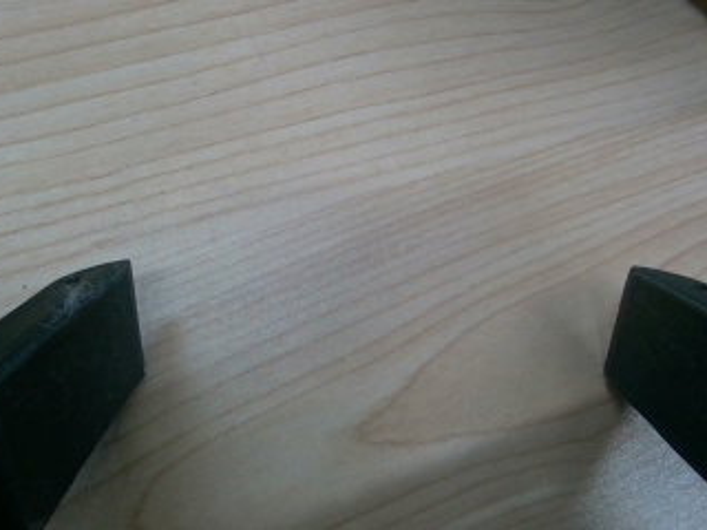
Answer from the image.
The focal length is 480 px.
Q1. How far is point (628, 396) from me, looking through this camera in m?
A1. 0.089

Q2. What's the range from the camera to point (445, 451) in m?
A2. 0.091

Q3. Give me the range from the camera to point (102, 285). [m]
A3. 0.072

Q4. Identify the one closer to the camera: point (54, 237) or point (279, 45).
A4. point (54, 237)

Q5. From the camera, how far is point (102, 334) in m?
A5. 0.071

